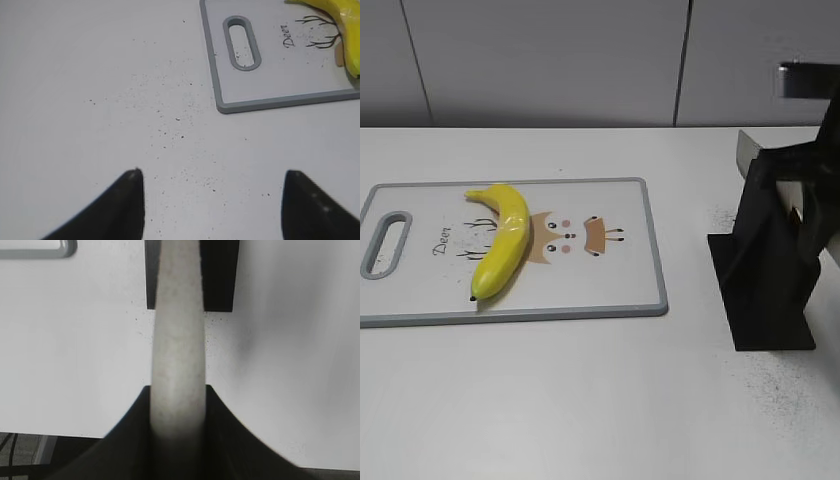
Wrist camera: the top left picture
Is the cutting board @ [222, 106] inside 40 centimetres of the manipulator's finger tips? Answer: yes
